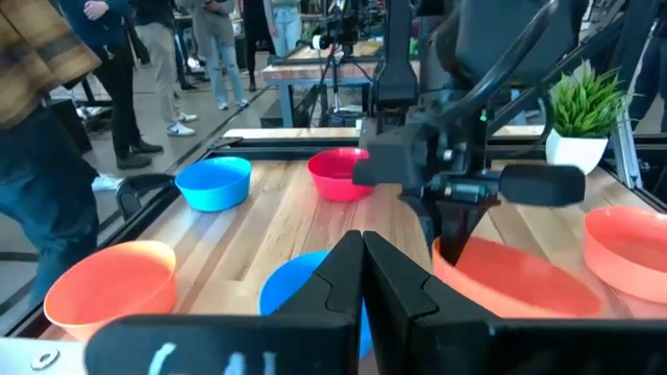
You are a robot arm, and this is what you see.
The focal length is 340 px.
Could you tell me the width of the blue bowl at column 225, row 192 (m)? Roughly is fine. 0.11 meters.
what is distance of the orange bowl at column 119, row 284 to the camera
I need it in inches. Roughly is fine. 15 inches.
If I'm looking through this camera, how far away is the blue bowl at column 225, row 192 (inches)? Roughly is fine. 20 inches.
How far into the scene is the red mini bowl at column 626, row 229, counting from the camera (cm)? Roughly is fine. 39 centimeters.
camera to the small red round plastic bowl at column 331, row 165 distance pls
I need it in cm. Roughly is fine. 59 centimeters.
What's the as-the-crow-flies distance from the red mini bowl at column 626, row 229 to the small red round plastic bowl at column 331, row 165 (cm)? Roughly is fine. 41 centimeters.
